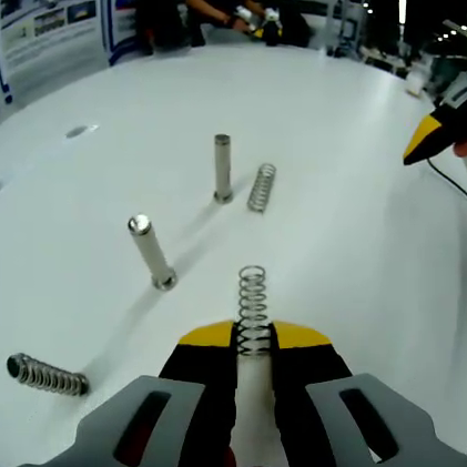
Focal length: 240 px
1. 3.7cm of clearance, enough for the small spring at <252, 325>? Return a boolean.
true
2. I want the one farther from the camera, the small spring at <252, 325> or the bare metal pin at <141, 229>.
the small spring
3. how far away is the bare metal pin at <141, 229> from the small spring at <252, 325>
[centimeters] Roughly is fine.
roughly 8cm
